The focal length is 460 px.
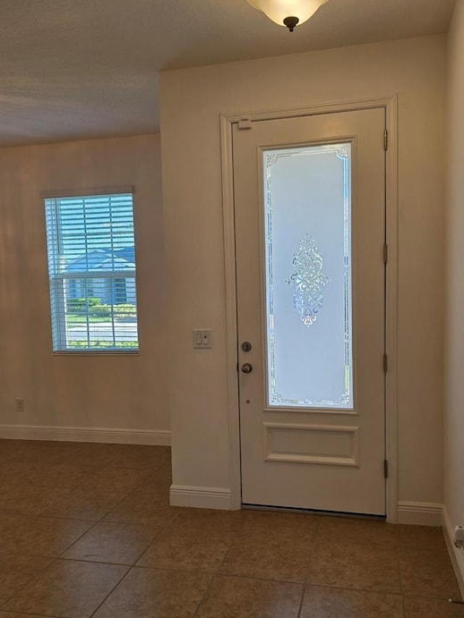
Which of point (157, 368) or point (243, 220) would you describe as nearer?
point (243, 220)

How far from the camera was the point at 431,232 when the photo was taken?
2.45 m

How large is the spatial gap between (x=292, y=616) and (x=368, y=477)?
0.95 metres

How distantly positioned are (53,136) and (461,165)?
10.8 feet

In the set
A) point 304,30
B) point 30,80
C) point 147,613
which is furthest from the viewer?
point 30,80

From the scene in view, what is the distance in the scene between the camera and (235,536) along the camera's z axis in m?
2.55

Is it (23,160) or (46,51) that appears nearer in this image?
(46,51)

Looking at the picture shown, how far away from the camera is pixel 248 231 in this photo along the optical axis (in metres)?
2.72

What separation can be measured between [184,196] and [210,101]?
564mm

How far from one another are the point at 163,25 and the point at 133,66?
487 millimetres

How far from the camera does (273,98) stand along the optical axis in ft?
8.70

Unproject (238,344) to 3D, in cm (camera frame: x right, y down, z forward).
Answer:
(4, 22, 279)

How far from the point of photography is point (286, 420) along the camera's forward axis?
274cm

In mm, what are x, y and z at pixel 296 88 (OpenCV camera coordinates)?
(365, -1234, 2614)

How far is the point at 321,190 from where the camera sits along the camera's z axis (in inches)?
103

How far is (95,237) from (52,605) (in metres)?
2.89

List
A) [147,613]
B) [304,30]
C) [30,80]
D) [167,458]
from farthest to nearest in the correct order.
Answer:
[167,458] > [30,80] > [304,30] > [147,613]

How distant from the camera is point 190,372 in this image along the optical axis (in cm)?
288

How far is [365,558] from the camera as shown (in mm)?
2275

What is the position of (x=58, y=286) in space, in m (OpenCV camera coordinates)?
(-1.57, -0.20, 4.28)

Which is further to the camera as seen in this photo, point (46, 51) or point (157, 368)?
point (157, 368)

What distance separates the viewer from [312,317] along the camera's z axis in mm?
2658

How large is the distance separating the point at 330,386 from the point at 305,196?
1.10 metres
